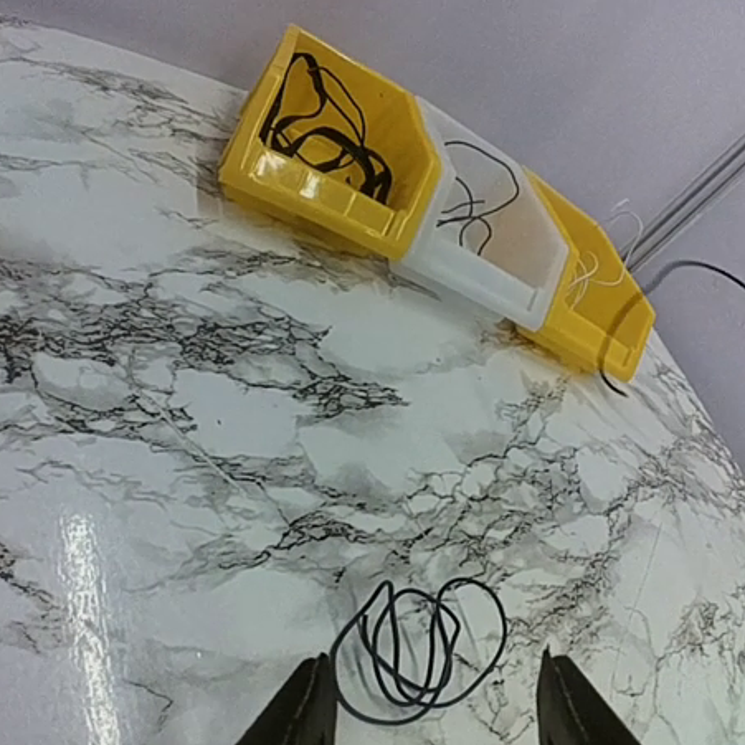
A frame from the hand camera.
The yellow bin seen at (316, 202) — depth in inches?
Around 11.7 inches.
quick check: the yellow bin seen at (316, 202) left or right of the tool tip
Left.
